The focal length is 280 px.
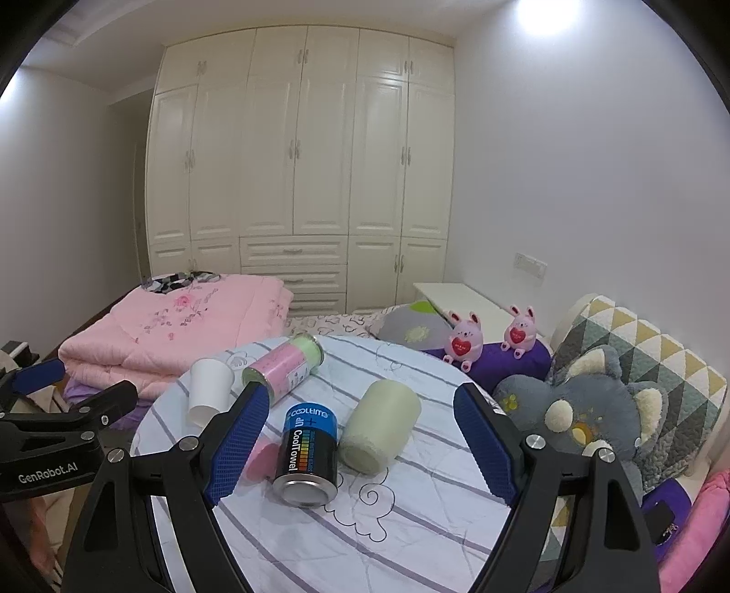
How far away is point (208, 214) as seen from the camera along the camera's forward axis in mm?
1716

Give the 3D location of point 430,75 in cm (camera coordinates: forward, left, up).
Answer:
(156.9, -55.8, 186.1)

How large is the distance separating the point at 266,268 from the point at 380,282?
33.98 inches

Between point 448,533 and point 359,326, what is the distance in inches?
55.71

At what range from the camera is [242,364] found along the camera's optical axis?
1.557 feet

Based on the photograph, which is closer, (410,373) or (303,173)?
(410,373)

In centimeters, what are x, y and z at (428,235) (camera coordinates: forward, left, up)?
(207.5, -53.2, 59.8)

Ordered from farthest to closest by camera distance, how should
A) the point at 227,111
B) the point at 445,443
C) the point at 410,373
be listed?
the point at 227,111 → the point at 410,373 → the point at 445,443

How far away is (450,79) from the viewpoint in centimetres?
159.4

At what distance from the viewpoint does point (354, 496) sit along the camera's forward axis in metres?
0.26

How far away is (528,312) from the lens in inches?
31.57

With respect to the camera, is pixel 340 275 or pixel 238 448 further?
pixel 340 275

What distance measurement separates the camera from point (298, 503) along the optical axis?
0.764 ft

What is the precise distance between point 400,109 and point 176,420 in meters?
2.20

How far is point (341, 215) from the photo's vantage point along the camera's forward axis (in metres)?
1.91

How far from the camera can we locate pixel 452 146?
1.82 metres

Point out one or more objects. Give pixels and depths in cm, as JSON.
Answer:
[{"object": "striped round table", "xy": [411, 525], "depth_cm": 22.2}]

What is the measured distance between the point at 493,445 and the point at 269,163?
2030mm
